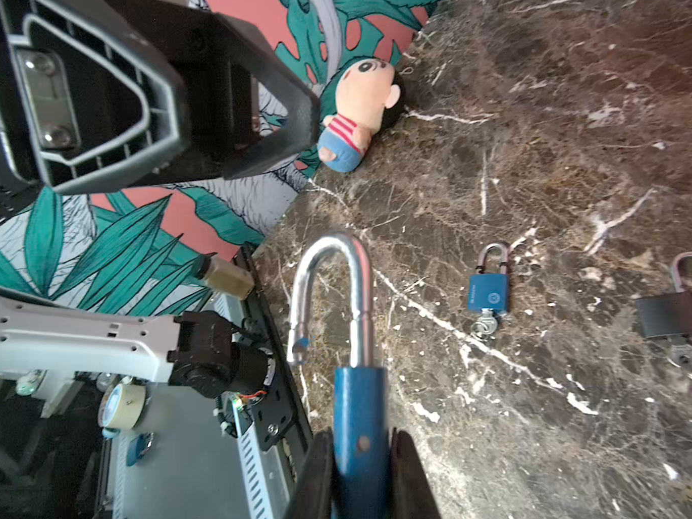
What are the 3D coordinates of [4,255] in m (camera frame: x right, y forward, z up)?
(-0.576, 0.593, 0.008)

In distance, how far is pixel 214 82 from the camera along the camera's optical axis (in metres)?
0.157

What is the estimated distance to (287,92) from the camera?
121mm

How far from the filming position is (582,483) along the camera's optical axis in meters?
0.240

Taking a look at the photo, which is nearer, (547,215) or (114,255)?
(547,215)

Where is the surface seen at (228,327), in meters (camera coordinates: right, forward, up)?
(-0.157, 0.466, -0.087)

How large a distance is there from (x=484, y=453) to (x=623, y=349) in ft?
0.445

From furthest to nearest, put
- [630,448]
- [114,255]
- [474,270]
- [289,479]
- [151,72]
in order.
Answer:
[114,255], [289,479], [474,270], [630,448], [151,72]

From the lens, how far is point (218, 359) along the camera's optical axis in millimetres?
429

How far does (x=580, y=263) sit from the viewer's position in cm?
29.5

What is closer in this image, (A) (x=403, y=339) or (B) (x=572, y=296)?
(B) (x=572, y=296)

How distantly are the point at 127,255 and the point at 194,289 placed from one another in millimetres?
149

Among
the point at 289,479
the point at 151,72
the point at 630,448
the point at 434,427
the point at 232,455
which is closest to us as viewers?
the point at 151,72

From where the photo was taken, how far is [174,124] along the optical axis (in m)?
0.088

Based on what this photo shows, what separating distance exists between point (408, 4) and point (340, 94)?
26.5cm

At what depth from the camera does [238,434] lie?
0.513 meters

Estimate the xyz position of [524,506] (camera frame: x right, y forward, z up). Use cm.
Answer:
(13.8, 25.8, -17.7)

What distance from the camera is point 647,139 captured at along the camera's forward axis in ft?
0.970

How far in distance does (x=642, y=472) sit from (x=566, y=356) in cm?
8.2

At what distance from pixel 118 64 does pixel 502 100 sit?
1.454ft

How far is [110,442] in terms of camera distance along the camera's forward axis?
80.3 cm

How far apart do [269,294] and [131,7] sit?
509mm

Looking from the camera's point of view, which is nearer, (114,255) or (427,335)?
(427,335)
